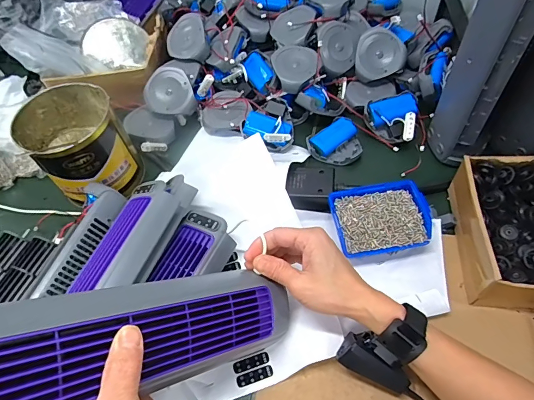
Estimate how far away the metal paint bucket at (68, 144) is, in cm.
52.8
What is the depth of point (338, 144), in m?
0.559
